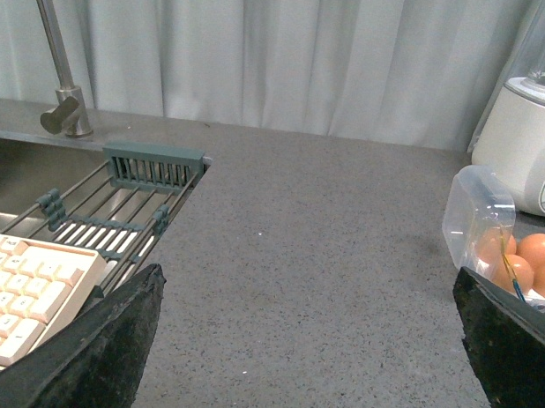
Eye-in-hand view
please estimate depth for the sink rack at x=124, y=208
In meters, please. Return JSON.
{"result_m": 0.602}
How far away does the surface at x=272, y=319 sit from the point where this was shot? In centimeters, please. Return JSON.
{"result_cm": 33.6}
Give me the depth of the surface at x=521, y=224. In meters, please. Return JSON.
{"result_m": 0.512}
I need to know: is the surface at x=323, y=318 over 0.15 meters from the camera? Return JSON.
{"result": true}
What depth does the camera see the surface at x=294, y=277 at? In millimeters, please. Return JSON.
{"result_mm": 388}
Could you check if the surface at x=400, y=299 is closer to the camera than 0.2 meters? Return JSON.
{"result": false}
